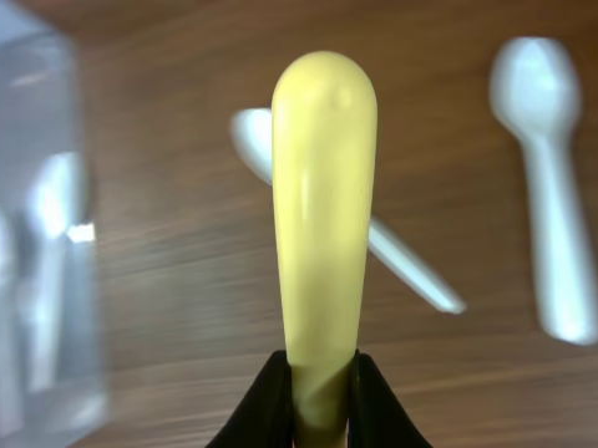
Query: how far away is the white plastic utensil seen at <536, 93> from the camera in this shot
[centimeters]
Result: 22.2 cm.
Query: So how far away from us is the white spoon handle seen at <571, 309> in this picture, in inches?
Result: 8.2 in.
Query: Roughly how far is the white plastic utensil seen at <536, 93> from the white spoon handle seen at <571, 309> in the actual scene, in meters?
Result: 0.118 m.
